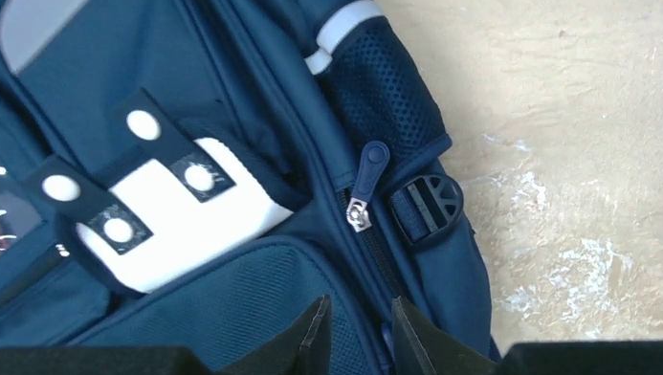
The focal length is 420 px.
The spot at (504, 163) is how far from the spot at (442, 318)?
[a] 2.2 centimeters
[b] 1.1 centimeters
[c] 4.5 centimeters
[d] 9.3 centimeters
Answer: d
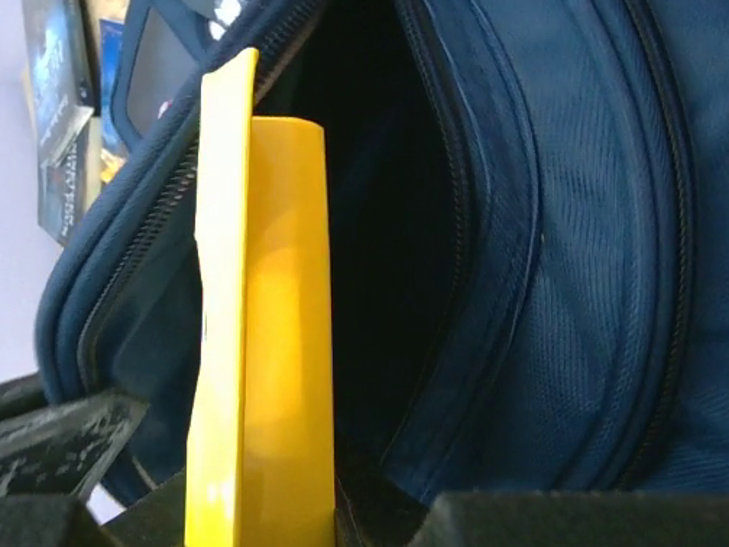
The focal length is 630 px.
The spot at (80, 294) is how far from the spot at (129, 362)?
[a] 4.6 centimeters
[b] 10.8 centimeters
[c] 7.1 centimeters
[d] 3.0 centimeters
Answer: d
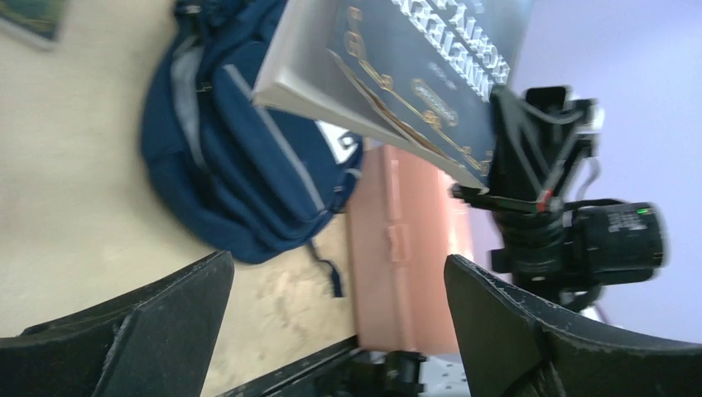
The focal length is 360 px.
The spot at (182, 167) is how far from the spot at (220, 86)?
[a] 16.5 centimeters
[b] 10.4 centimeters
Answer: b
